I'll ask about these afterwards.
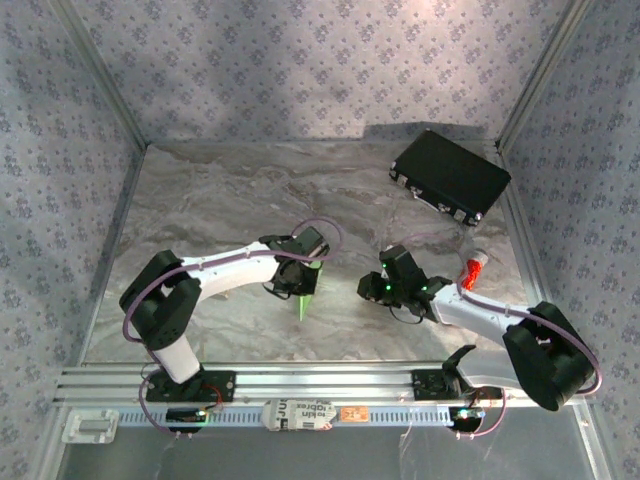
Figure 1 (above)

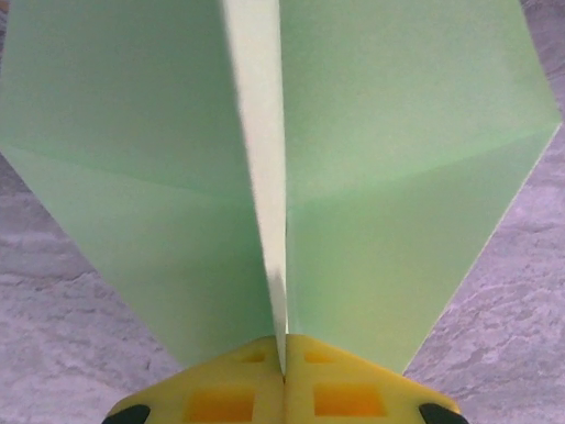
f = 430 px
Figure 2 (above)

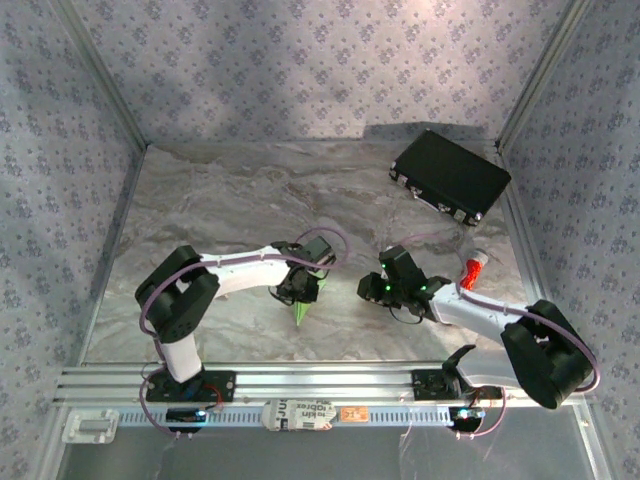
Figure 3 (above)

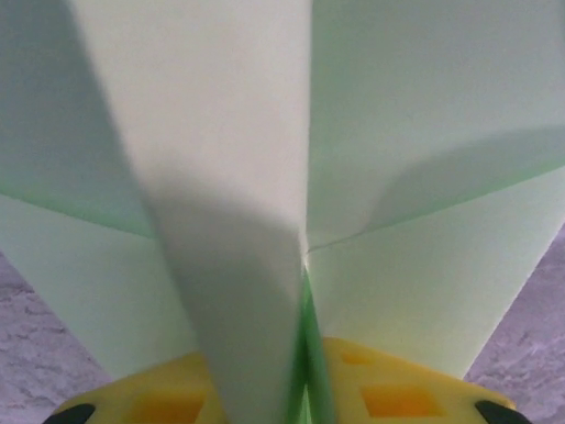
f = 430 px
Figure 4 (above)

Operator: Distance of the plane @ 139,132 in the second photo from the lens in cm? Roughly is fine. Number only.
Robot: 9
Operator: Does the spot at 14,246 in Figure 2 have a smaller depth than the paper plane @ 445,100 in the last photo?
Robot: No
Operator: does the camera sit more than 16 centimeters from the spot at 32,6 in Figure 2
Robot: No
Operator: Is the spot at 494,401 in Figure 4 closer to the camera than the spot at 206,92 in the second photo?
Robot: Yes
